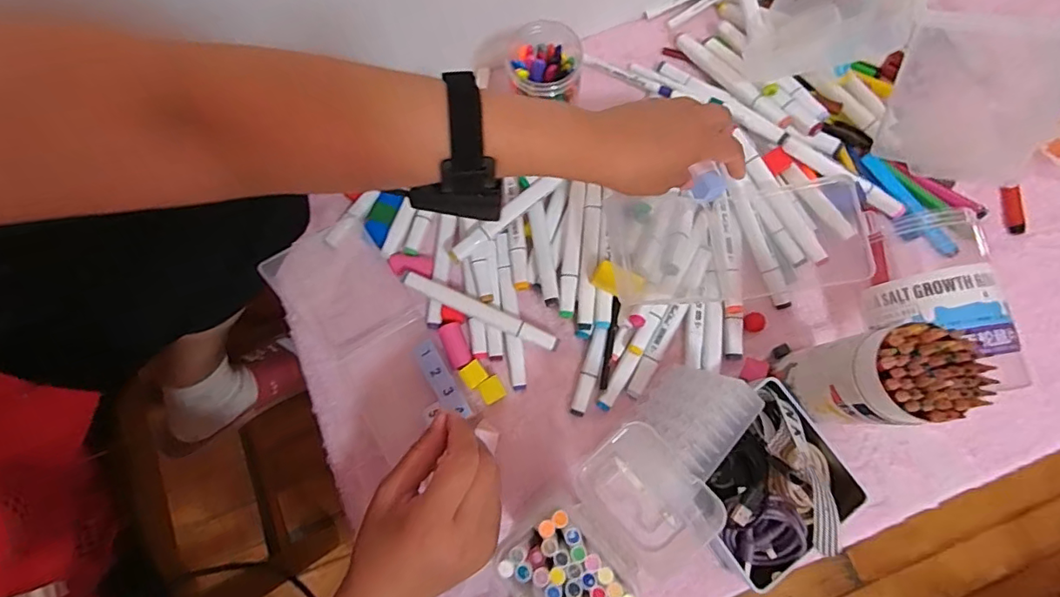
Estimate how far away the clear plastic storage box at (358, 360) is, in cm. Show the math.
Opposite edges: (309, 234), (394, 464)
Physical span ≈ 22.6 cm
Span in the image = sqrt((394 - 309)^2 + (464 - 234)^2) = 245 px
Focal length ≈ 510 px
Depth = focal length * physical span / span in the image = 510 * 22.6 / 245 = 47.0 cm
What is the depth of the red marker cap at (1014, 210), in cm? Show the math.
Opposite edges: (1009, 186), (1016, 235)
Physical span ≈ 4.8 cm
Span in the image = sqrt((1016 - 1009)^2 + (235 - 186)^2) = 49 px
Depth = focal length * physical span / span in the image = 510 * 4.8 / 49 = 50.0 cm
